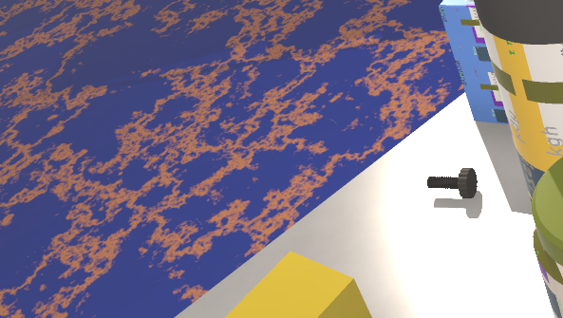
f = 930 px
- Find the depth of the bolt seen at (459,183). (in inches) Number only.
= 22.5
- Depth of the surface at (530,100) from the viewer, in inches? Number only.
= 17.1
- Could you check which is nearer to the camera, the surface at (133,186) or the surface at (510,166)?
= surface at (510,166)
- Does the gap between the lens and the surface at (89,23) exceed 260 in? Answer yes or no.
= no
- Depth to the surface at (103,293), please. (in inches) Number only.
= 66.6
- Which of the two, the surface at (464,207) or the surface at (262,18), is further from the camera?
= surface at (262,18)
